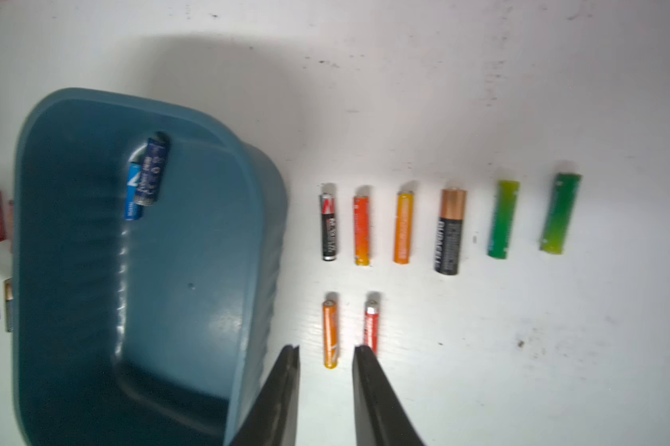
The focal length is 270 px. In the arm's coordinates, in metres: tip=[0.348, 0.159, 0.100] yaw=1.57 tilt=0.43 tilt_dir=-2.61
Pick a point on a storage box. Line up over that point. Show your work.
Storage box: pixel (102, 301)
Spot straight below the gripper: (349, 274)
Gap right in the image ≈ -0.202 m
Gap up in the image ≈ -0.034 m
Image right, in the arm's axes = (cos(yaw), sin(yaw)) = (cos(1.57), sin(1.57)) = (0.001, 1.000)
Image up, in the arm's axes = (-sin(yaw), cos(yaw)) = (-1.000, 0.001)
Move = gap right × image right + gap up × image up = -0.202 × (0.001, 1.000) + (-0.034) × (-1.000, 0.001) = (0.034, -0.202) m
Goal = tip + move = (0.348, 0.159) + (0.034, -0.202) = (0.382, -0.043) m
Distance to move = √(0.034² + (-0.202)²) = 0.205 m
Lined up before the move (within 0.02 m)? 0.205 ≥ 0.02, so no
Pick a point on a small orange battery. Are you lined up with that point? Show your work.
Small orange battery: pixel (330, 330)
Spot straight below the gripper: (349, 274)
Gap right in the image ≈ -0.011 m
Gap up in the image ≈ -0.036 m
Image right, in the arm's axes = (cos(yaw), sin(yaw)) = (cos(1.57), sin(1.57)) = (0.001, 1.000)
Image up, in the arm's axes = (-sin(yaw), cos(yaw)) = (-1.000, 0.001)
Move = gap right × image right + gap up × image up = -0.011 × (0.001, 1.000) + (-0.036) × (-1.000, 0.001) = (0.036, -0.011) m
Goal = tip + move = (0.348, 0.159) + (0.036, -0.011) = (0.384, 0.148) m
Distance to move = √(0.036² + (-0.011)²) = 0.038 m
Lined up (within 0.02 m)? 0.038 ≥ 0.02, so no
